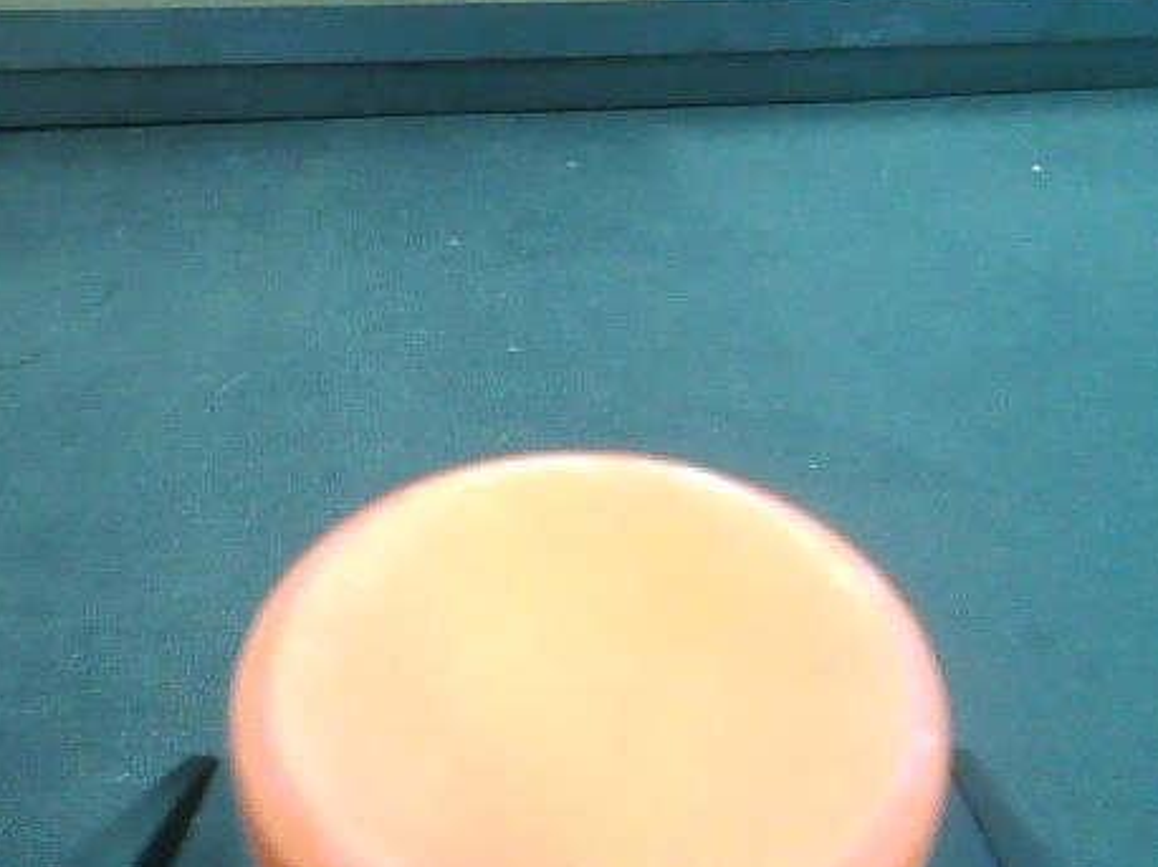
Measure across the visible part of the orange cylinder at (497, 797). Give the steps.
Physical span ≈ 4.4 cm
Opposite edges: (243, 797), (941, 797)
Span in pixels = 941 − 243 = 698 px
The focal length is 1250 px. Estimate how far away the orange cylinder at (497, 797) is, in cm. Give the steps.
Depth = focal length × physical span / span in pixels = 1250 × 4.4 / 698 = 7.9 cm
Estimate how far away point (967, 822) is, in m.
0.10
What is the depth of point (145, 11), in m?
0.80
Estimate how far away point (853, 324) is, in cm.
70.3
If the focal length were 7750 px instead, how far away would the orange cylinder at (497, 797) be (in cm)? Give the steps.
Depth = focal length × physical span / span in pixels = 7750 × 4.4 / 698 = 48.9 cm
